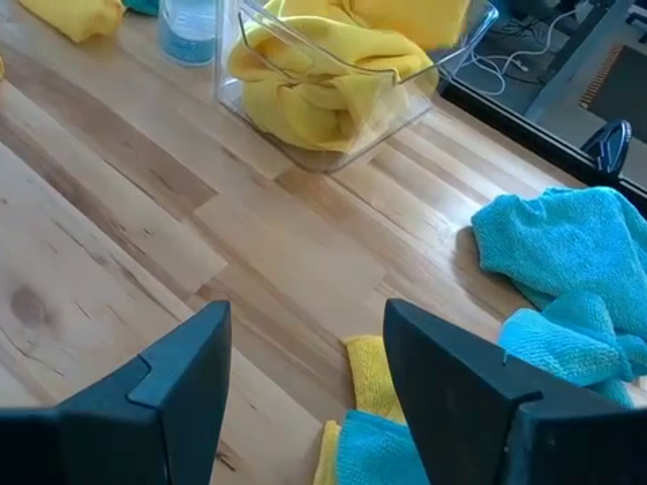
**If the camera pans steadily, which direction, left or right, makes the teal towel near column 570, row 241 drop out of view soonest?**
left

**Which way, right or left, would I slide the gripper in a photo edit to move it toward the bottle near column 190, row 41?**
left

